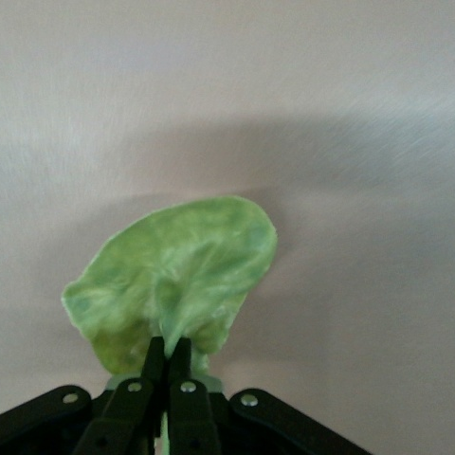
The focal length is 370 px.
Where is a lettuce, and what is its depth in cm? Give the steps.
Position in the image: (172, 277)
Endpoints: (103, 365), (250, 201)
Span in pixels = √((250 - 103)² + (365 - 201)²) = 220 px
True span ≈ 9.6 cm
Distance from the camera = focal length × true span / span in pixels = 370 × 9.6 / 220 = 16.1 cm
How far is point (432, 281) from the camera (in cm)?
17.5
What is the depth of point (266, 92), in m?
0.156
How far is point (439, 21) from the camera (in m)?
0.149
